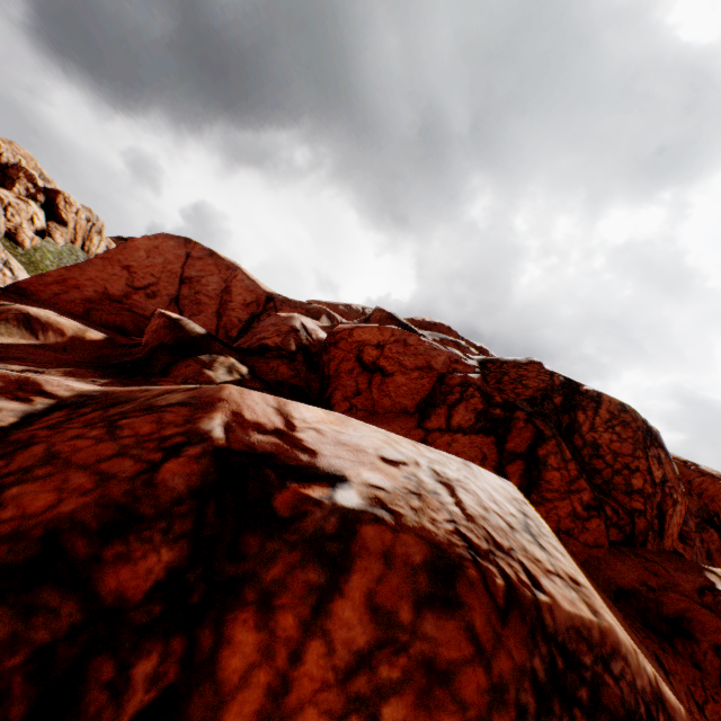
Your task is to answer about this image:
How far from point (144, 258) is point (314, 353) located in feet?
59.5

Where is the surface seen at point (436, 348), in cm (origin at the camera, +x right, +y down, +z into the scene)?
(335, -52, 1586)

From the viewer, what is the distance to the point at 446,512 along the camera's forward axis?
15.7 feet

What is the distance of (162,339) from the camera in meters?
15.1

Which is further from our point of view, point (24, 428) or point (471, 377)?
point (471, 377)

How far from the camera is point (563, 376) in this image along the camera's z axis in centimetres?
1576

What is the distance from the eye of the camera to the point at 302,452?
4895 mm

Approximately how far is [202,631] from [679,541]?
2351 centimetres

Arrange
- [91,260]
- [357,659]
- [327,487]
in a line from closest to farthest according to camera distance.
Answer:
[357,659] < [327,487] < [91,260]

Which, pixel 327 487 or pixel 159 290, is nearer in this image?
pixel 327 487

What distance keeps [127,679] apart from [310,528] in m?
1.88

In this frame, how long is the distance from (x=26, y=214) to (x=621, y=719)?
61057 mm

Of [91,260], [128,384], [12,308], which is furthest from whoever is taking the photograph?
[91,260]

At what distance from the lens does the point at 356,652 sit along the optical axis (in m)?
3.32

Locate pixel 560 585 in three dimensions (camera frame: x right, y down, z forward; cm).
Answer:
(264, 297, 476)

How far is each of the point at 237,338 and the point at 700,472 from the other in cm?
3054

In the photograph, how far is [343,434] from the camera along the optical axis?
6184 mm

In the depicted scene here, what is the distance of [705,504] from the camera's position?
828 inches

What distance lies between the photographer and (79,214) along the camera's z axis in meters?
50.4

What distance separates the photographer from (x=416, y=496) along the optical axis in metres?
4.89

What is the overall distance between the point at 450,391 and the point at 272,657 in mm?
12082

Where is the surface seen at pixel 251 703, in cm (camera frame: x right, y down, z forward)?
(-95, 298, 313)

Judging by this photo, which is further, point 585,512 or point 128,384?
point 585,512
